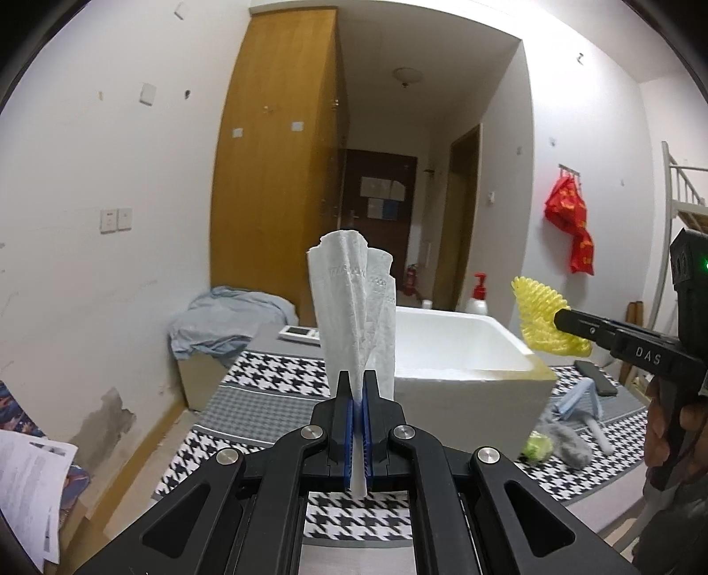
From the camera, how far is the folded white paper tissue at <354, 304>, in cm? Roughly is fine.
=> 11
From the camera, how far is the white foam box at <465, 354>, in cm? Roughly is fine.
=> 37
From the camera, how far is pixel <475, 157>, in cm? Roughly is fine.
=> 207
